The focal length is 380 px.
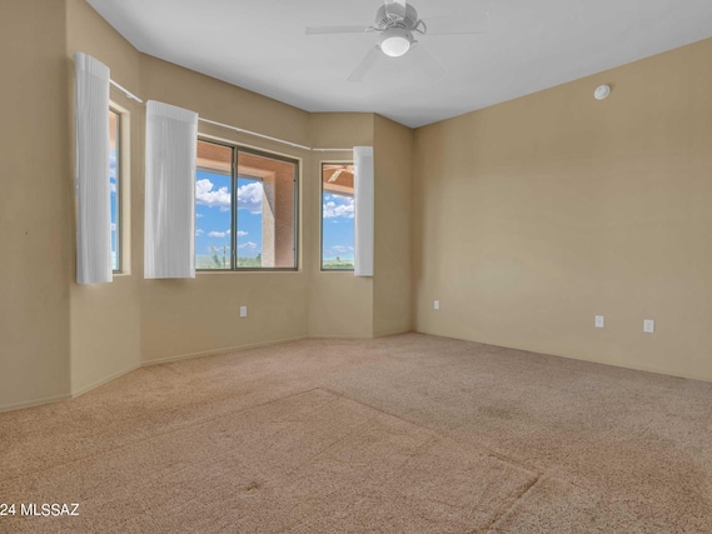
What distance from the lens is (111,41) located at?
10.6ft

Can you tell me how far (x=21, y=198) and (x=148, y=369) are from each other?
172cm

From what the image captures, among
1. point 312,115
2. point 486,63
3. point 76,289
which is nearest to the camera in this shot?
point 76,289

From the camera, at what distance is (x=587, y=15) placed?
9.29ft

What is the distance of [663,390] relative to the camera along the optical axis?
9.49ft

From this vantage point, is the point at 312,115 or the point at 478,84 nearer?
the point at 478,84

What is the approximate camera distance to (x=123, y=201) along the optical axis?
11.6 ft

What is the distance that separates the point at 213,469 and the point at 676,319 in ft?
12.5

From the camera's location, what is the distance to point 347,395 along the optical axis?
2843 millimetres

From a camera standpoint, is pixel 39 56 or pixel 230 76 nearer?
pixel 39 56

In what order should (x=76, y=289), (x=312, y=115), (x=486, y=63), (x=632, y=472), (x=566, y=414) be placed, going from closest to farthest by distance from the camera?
(x=632, y=472) → (x=566, y=414) → (x=76, y=289) → (x=486, y=63) → (x=312, y=115)

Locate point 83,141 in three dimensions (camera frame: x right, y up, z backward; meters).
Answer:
(-1.95, 0.90, -2.81)

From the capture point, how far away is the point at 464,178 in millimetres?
4889

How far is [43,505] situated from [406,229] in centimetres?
456

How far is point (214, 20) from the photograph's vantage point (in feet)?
9.96

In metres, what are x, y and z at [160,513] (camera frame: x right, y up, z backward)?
(-0.76, -0.97, -1.53)

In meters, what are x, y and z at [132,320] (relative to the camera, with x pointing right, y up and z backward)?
(-2.03, -0.49, -3.55)

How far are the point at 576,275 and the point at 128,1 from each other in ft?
15.1

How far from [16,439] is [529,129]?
16.6ft

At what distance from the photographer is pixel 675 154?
3.28 meters

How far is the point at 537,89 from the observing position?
13.6 ft

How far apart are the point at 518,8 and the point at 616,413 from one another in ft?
9.71
